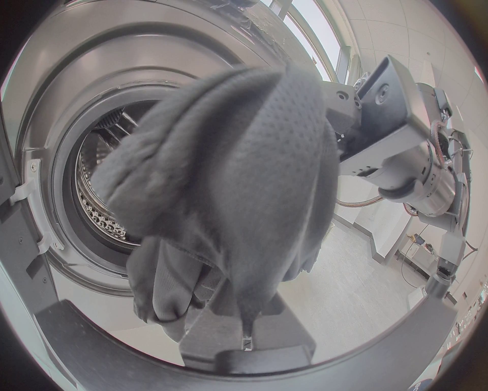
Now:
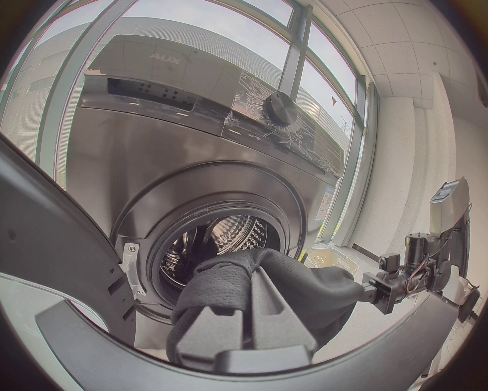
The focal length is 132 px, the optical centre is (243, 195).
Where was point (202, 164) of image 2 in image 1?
[124, 29]
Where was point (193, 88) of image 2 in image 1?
out of view
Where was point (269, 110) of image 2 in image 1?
out of view
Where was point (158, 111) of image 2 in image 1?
out of view
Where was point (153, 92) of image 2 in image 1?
out of view
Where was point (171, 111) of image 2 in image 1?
out of view
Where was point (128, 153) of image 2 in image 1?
out of view
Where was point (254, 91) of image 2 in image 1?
out of view
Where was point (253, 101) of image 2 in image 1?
out of view
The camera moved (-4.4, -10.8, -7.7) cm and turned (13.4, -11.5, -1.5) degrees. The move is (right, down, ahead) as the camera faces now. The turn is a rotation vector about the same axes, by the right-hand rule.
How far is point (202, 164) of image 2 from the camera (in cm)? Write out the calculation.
Match in image 1: (124, 29)
Lens distortion: too large to triangulate
Depth ≈ 17.1 cm
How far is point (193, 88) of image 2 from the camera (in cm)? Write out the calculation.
Match in image 1: out of view, so can't triangulate
Depth ≈ 12.6 cm
